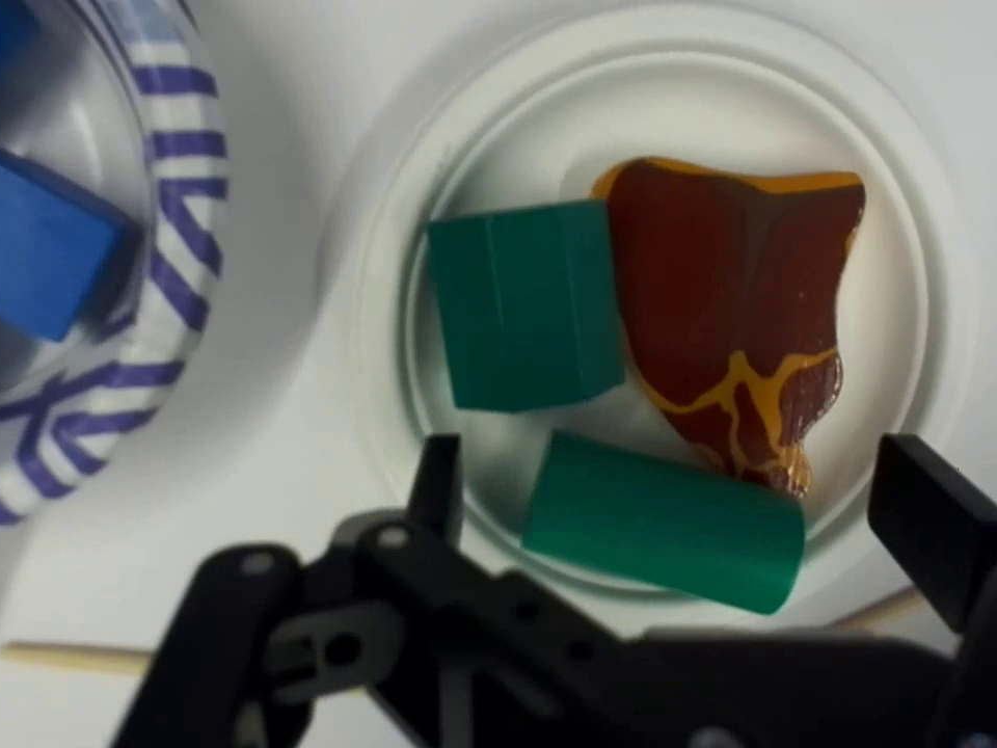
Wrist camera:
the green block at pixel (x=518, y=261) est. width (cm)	3.7
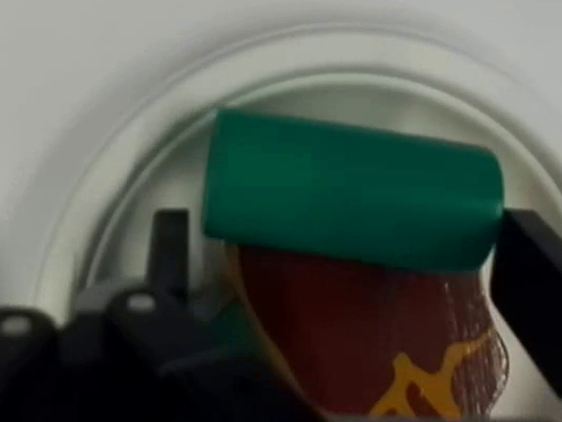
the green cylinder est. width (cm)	2.9
